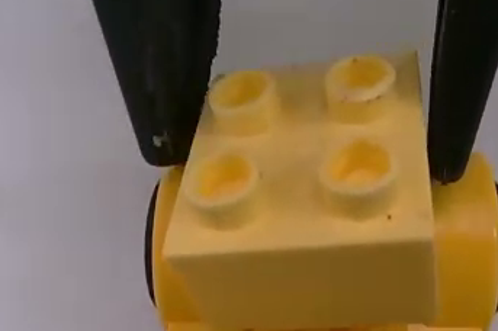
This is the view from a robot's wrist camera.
Along the viewing direction, how far away is the yellow block located at (x=301, y=228)?
2.7 in, roughly.

How wide should I open the fingers to get around the yellow block located at (x=301, y=228)?
I'd estimate 1.2 in.

